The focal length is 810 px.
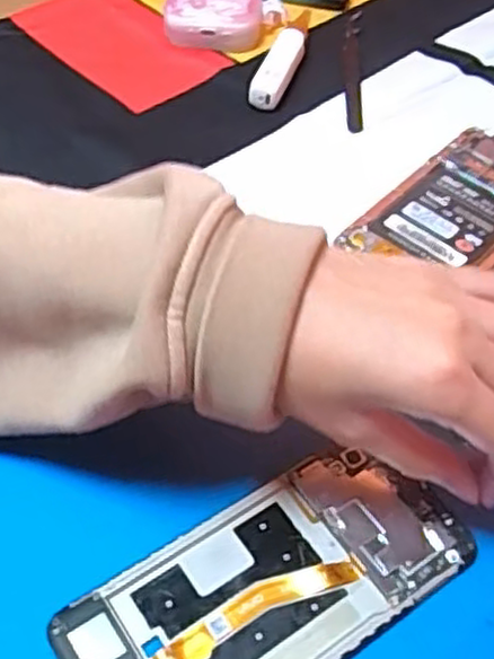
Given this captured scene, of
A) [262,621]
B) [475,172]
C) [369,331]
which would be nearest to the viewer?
[369,331]

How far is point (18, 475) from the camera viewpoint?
330 mm

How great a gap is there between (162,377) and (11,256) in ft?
0.212

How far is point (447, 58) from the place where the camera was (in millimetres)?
553

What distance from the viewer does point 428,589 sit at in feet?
0.985

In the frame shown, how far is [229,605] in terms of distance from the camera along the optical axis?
29.6 centimetres

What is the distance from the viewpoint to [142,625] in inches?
11.49

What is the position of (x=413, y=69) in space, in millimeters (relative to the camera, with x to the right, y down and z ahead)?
(112, -175, 538)

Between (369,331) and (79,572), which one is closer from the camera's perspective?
(369,331)

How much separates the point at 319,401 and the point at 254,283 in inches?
1.76

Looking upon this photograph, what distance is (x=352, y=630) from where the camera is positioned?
0.290 m

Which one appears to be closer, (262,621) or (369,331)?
(369,331)

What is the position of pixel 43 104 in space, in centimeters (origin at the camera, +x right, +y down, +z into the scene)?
(-13.3, -14.8, 53.1)

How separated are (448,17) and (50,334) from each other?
0.434m

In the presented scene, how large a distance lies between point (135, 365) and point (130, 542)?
85 millimetres

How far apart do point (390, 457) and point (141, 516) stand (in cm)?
10.0

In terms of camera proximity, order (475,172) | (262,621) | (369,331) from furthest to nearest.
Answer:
(475,172) > (262,621) > (369,331)

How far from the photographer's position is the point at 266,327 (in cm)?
25.9

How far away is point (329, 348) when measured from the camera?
10.19 inches

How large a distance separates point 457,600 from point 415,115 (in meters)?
0.312

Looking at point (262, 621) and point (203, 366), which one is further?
point (262, 621)

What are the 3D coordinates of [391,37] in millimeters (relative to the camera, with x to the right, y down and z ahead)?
(102, -205, 562)

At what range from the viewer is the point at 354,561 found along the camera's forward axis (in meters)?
0.307
